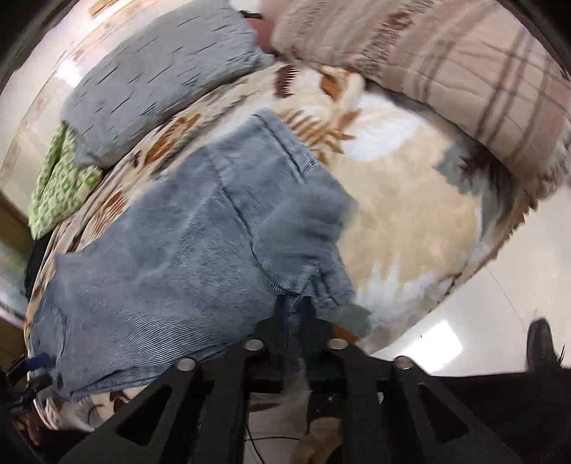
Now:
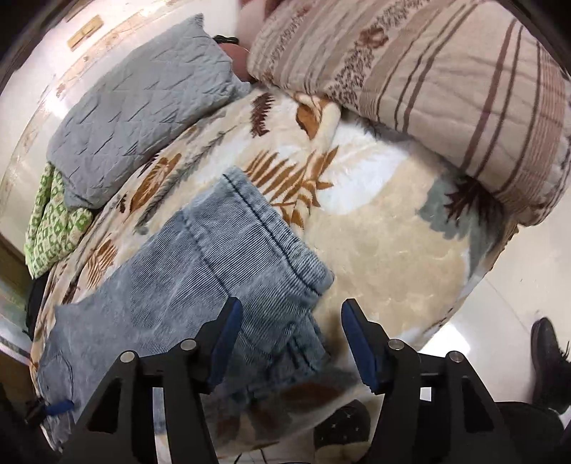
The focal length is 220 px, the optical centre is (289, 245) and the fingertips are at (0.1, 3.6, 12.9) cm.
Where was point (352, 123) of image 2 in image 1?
[375, 93]
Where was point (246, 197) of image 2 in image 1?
[275, 131]
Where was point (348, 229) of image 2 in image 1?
[371, 174]
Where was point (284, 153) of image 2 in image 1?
[308, 111]
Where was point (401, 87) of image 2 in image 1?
[424, 63]
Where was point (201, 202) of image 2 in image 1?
[227, 136]
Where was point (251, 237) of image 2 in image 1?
[275, 168]
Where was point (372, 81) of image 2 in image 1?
[397, 56]
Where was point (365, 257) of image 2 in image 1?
[387, 199]
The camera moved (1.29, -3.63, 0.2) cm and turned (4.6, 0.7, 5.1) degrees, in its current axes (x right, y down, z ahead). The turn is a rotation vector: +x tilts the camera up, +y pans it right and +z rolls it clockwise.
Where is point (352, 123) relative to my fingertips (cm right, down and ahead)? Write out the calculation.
Match in image 1: (375, 93)
Lens distortion: too large to triangulate
Depth ~ 22.2 cm
Right of the camera ~ 7.3 cm
Down from the camera ~ -14.2 cm
Offset = (right, down, depth) - fingertips = (7.3, -14.2, 22.2) - (0.1, 3.6, 12.9) = (7.2, -17.8, 9.3) cm
Between the fingers? no
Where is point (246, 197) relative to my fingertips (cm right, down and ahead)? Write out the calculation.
Match in image 1: (275, 131)
Lens distortion: too large to triangulate
Depth ~ 15.7 cm
Right of the camera ~ -3.2 cm
Down from the camera ~ -3.5 cm
Offset = (right, down, depth) - fingertips = (-3.2, -3.5, 15.7) - (0.1, 3.6, 12.9) = (-3.3, -7.1, 2.8) cm
Between the fingers? no
